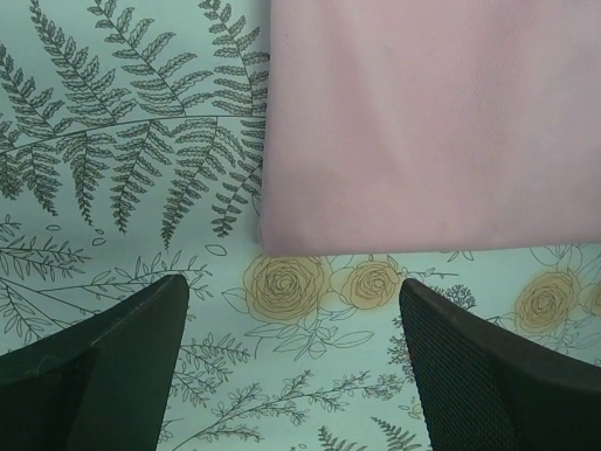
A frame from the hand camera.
The spot at x=316, y=7 and the spot at x=198, y=341: which one is nearer to the camera?
The spot at x=316, y=7.
Camera-to-spot at x=453, y=99 range?
188 mm.
Not the pixel distance, the real one: how far is the spot at x=513, y=95 from the spot at x=453, y=99?
27 mm.
Range to the spot at x=449, y=82?
184 mm.
